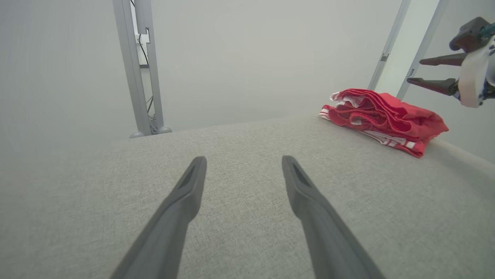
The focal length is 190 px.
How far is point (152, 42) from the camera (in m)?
0.459
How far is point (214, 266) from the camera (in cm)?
12.9
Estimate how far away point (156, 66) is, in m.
0.489
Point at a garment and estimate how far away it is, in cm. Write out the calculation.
Pixel: (403, 125)
Opposite edges: (376, 139), (394, 97)
Size in the image = √((394 − 376)² + (139 − 97)²) = 46 px
True size ≈ 7.9 cm
Depth = focal length × true size / size in the image = 190 × 7.9 / 46 = 32.6 cm
